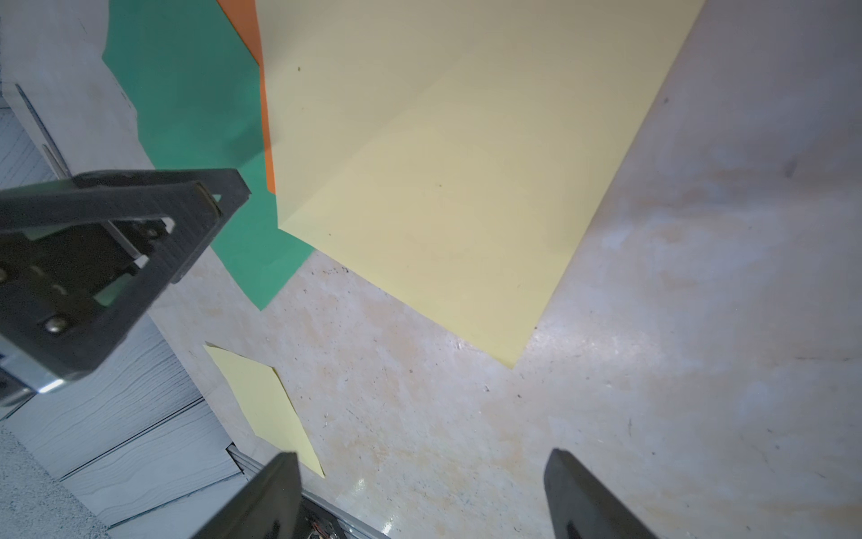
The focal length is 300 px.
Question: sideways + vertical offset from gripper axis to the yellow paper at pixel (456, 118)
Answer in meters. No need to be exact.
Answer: Right: 0.01 metres; up: 0.09 metres

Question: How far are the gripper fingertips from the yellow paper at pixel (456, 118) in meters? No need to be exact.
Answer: 0.13 metres

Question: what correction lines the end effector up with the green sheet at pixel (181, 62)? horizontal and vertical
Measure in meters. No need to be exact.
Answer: Left: 0.18 metres; up: 0.12 metres

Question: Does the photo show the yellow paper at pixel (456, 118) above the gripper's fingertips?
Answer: Yes

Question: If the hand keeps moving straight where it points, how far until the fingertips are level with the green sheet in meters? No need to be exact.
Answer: 0.20 metres

